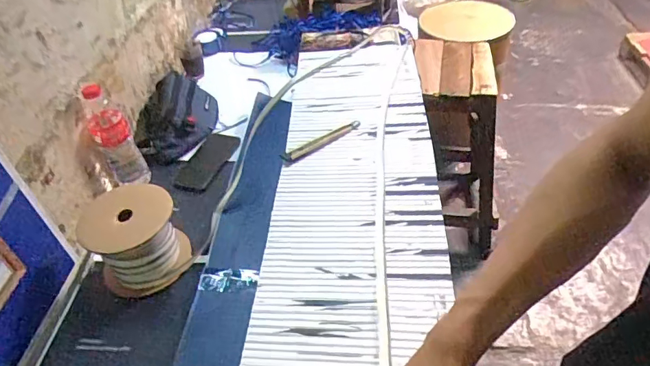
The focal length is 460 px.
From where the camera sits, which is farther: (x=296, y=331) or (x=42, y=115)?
(x=42, y=115)

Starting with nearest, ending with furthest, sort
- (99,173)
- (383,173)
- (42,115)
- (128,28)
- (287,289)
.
(287,289), (383,173), (42,115), (99,173), (128,28)

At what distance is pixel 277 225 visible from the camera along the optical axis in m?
0.628

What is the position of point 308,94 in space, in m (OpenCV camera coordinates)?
(-0.030, -0.162, 0.853)

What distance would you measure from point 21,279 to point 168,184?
0.315 m

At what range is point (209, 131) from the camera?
1.058 m

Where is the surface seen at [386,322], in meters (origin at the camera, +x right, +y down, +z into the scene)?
(0.067, 0.152, 0.509)

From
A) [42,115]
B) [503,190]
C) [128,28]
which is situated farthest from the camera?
[503,190]

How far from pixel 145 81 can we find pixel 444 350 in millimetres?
989

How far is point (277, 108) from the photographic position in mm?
851

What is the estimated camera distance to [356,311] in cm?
52.4

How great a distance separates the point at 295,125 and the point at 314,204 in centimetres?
19.0

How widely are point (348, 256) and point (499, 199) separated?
4.910 ft

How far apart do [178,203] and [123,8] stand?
0.446 m

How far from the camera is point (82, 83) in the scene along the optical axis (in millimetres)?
857

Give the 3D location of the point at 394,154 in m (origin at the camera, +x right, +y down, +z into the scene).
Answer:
(0.107, -0.044, 0.720)

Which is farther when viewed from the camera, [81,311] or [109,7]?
[109,7]

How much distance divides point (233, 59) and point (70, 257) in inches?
27.34

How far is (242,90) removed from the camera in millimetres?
1282

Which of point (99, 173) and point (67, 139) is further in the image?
point (99, 173)

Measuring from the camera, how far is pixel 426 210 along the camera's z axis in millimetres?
626

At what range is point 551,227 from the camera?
377 mm

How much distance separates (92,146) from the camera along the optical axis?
884mm
